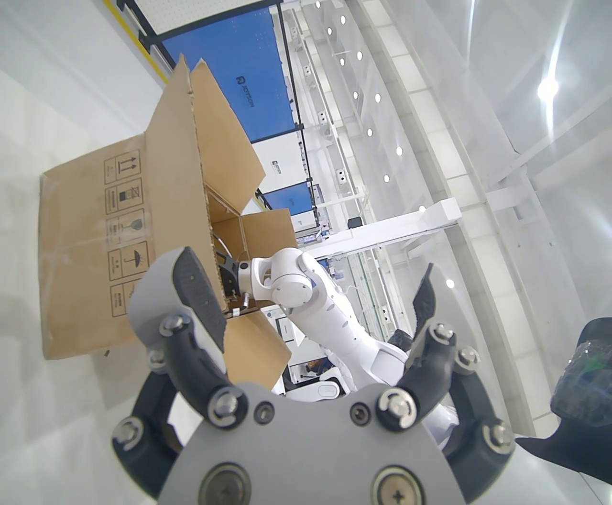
the spot at pixel (x=417, y=131) range from camera - 5.18 m
spatial distance the spot at pixel (x=486, y=328) to the spot at pixel (x=364, y=200) - 4.48 m
viewer distance to the spot at pixel (x=382, y=169) - 6.53 m
viewer distance to the spot at pixel (x=347, y=94) - 6.85 m
the spot at pixel (x=238, y=12) distance to camera - 1.71 m
camera-to-spot at pixel (x=486, y=328) distance - 4.72 m
